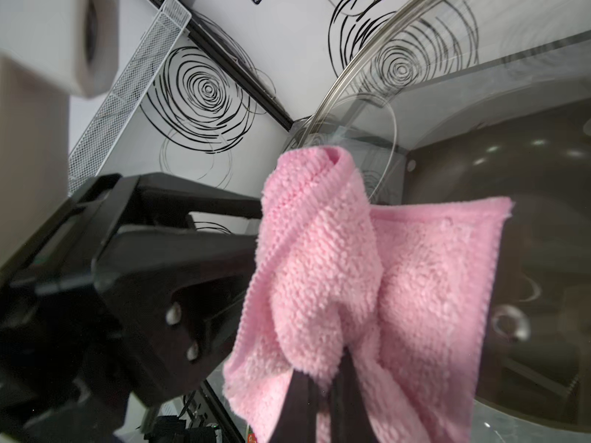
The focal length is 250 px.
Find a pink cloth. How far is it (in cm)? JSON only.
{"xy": [375, 279], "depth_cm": 8.2}
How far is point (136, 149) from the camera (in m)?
0.60
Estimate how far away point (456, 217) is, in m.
0.08
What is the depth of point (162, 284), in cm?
7.8
